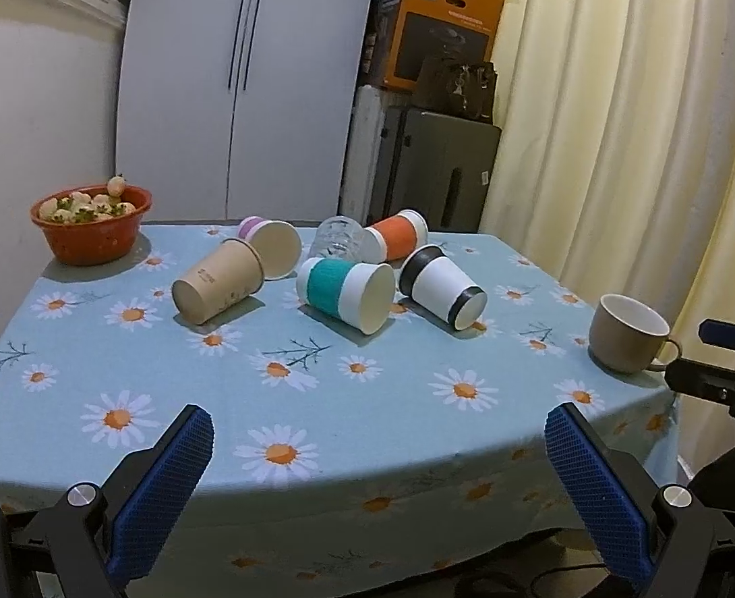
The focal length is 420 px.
The brown paper cup seen at (216, 282) is how far from the camera?
Answer:
39.6 cm
What distance is the pink-based cup seen at (272, 245) from the camera at?
Answer:
50.1 cm
Let me know the depth of the teal-banded cup seen at (348, 292).
Answer:
41.4 cm
